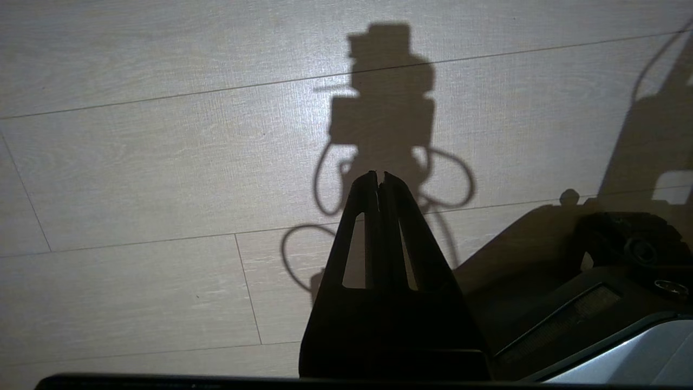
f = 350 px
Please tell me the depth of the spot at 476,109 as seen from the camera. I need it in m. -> About 0.447 m
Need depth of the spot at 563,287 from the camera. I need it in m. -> About 0.338 m
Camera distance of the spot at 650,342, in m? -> About 0.259 m
